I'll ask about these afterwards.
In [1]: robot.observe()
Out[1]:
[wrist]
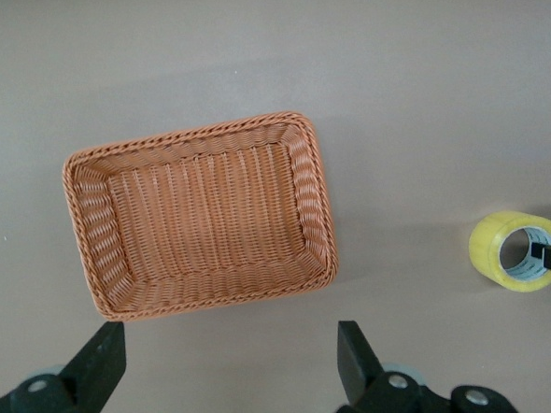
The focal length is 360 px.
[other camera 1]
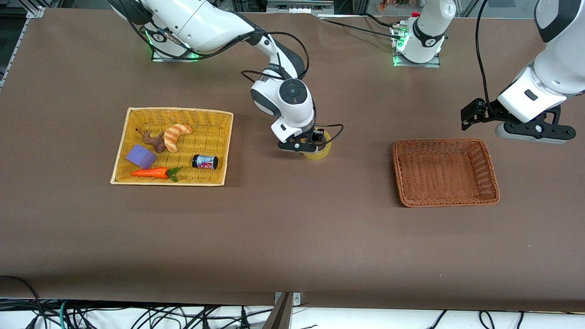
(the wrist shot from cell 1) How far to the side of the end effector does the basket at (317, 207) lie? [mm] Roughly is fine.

right: 94 millimeters

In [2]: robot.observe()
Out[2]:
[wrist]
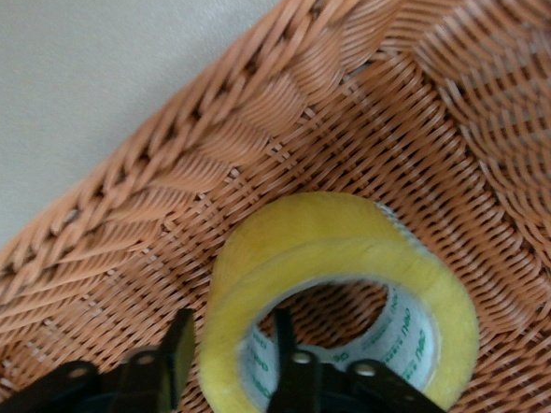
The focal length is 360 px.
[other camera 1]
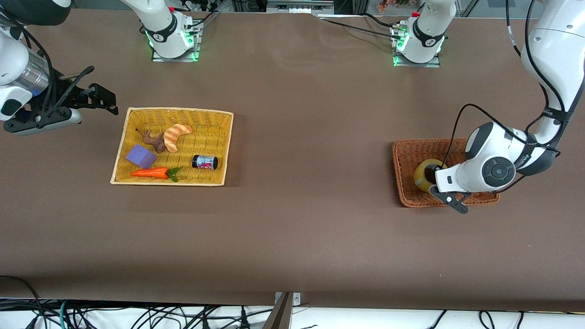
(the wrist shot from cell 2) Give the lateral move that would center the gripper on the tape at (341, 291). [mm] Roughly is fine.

right: 57 millimeters

